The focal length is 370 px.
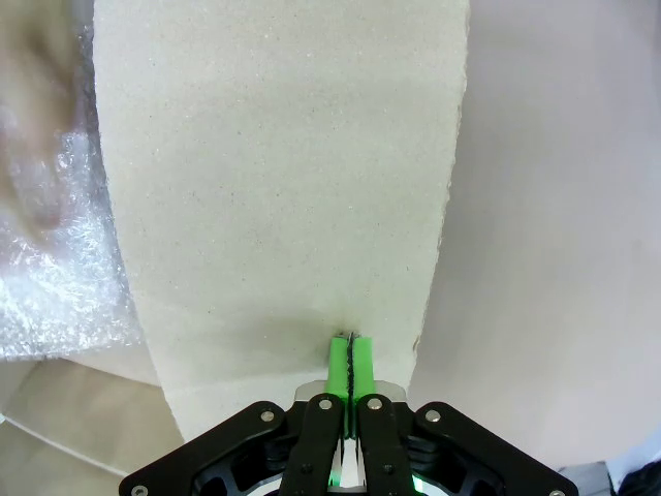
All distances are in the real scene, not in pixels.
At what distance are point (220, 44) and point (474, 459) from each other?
0.405 feet

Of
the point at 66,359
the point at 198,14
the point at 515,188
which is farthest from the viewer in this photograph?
the point at 66,359

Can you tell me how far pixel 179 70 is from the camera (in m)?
0.086

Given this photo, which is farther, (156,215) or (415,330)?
(415,330)

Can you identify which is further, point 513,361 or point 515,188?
point 513,361

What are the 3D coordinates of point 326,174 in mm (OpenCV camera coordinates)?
(-1, -24, 109)

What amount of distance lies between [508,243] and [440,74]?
0.144 metres

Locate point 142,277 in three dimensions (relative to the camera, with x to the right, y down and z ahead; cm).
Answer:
(-6.6, 0.7, 11.9)

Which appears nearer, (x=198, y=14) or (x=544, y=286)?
(x=198, y=14)

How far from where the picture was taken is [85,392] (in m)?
0.289

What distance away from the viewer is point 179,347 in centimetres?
13.2

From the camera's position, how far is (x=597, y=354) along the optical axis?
24.5cm

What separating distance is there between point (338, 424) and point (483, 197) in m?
0.156

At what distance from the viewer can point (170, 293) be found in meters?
0.123

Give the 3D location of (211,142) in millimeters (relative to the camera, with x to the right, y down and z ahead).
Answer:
(-35, -33, 101)

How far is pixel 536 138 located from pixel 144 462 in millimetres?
356

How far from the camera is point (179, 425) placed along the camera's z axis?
158 mm

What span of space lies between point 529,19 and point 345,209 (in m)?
0.151

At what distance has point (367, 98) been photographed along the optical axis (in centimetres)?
9.8

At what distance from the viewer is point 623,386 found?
0.857 feet

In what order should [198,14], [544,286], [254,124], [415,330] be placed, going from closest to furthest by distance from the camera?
[198,14]
[254,124]
[415,330]
[544,286]

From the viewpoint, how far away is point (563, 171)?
184 millimetres

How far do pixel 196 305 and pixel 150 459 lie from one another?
8.41 inches
